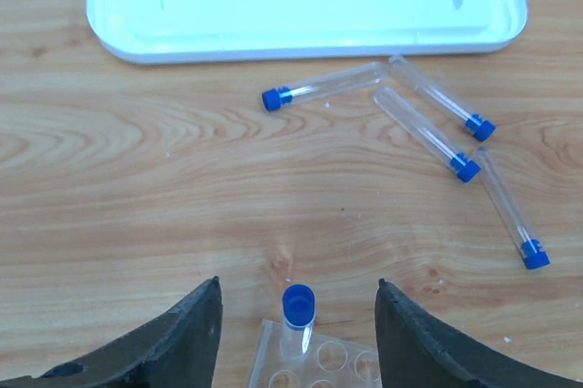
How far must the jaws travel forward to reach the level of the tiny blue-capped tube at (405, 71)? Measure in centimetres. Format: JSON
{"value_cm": 19.4}
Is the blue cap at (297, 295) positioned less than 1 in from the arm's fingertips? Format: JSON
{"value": true}
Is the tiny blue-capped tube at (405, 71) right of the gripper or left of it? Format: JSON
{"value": "right"}
